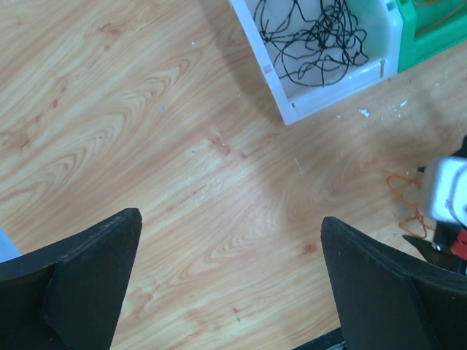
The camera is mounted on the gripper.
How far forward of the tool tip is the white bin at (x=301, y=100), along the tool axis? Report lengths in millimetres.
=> 180 millimetres
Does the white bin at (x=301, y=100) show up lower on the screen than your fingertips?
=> no
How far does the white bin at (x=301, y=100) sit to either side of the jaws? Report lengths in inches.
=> right by 2.7 inches
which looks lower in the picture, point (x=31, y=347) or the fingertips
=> point (x=31, y=347)
